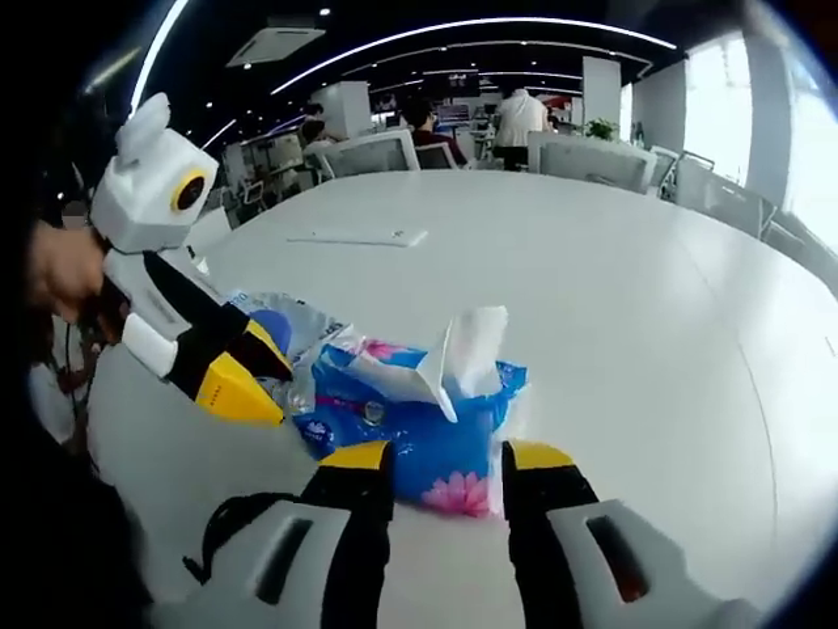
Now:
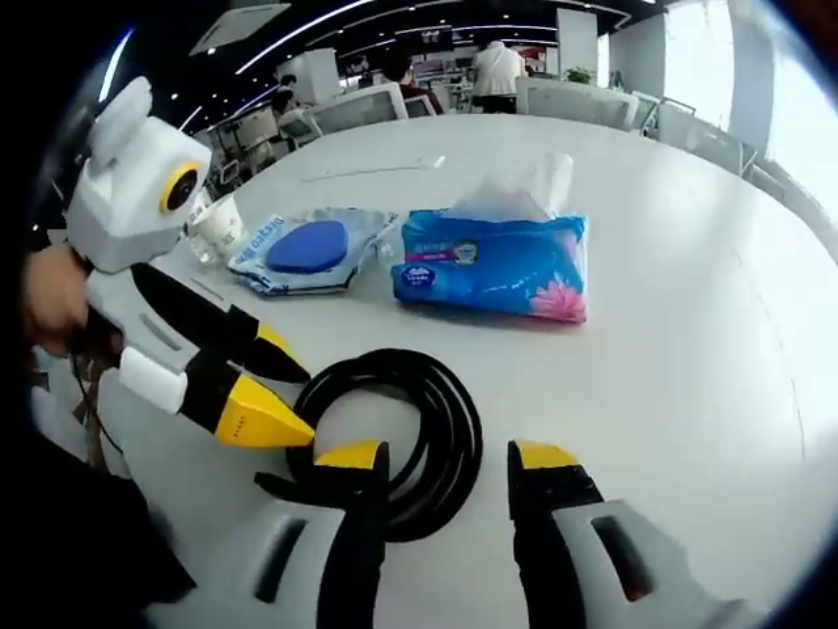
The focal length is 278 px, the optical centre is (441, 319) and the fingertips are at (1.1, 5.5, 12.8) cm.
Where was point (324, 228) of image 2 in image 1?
[274, 319]
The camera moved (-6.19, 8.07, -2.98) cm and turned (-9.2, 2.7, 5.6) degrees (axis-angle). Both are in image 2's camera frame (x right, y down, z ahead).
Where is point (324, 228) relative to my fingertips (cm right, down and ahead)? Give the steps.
In image 1: (274, 319)
Lens distortion: too large to triangulate
Depth ~ 28.3 cm
Right of the camera ~ -13.3 cm
Down from the camera ~ -10.3 cm
Offset = (right, down, depth) - fingertips = (-13.3, -10.3, 28.3) - (1.1, 5.5, 12.8) = (-14.4, -15.8, 15.5) cm
Between the fingers? no
